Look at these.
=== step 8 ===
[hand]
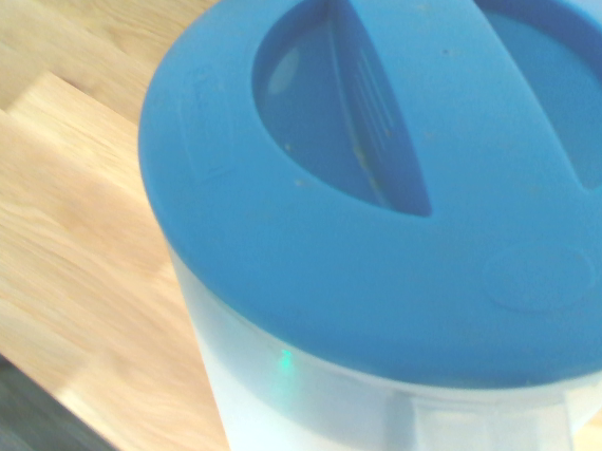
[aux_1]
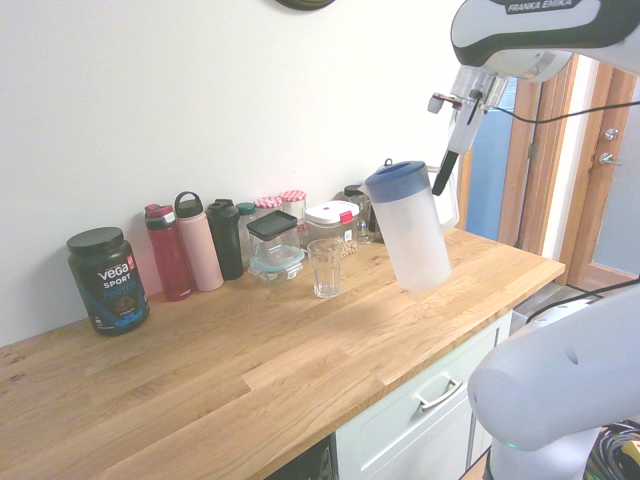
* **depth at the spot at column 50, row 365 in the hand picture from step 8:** 0.46m.
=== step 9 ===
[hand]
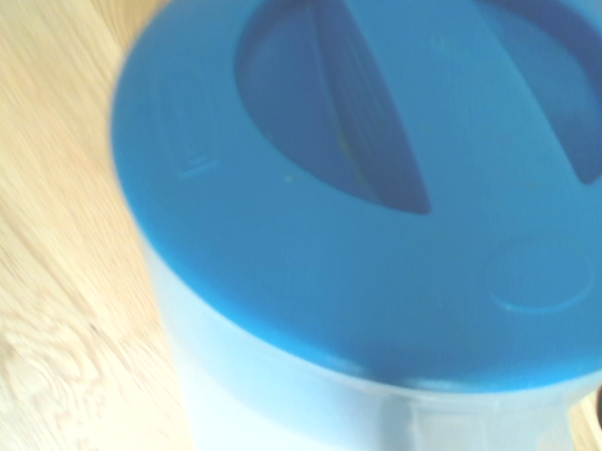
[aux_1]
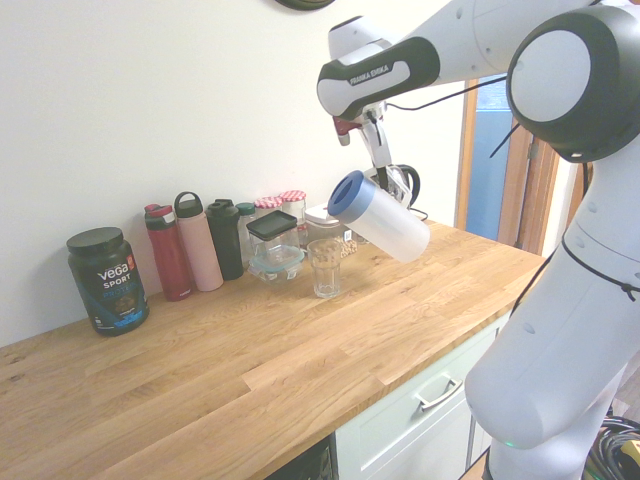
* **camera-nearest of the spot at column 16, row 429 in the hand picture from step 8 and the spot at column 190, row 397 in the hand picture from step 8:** The spot at column 190, row 397 in the hand picture from step 8.
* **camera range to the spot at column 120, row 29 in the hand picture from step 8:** 0.55m.
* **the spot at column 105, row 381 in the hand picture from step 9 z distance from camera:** 0.42m.
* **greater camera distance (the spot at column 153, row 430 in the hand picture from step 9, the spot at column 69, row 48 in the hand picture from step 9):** The spot at column 153, row 430 in the hand picture from step 9.
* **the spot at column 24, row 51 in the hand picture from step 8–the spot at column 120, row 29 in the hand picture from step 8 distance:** 0.08m.
